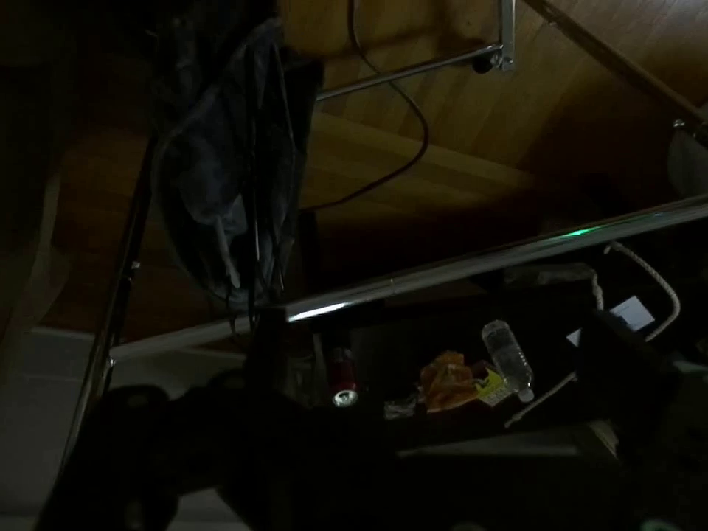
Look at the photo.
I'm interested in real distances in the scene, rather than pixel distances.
The Euclidean distance from the point at (215, 212) to the point at (321, 177) measures 0.85 m.
The Euclidean distance from the point at (554, 141) to the point at (588, 214) measures 0.30 m.
The Euclidean distance from the point at (661, 511) to the point at (495, 441) measures 1.76 m.
From the camera's viewpoint, the farther of the point at (495, 441) and the point at (110, 99) is the point at (495, 441).
The distance from the camera to the point at (321, 177) is 1.40 m.
The range from the camera to the point at (661, 511) is 0.07 m.
Relative to the camera, the point at (554, 141) sits at a depth of 1.46 m.
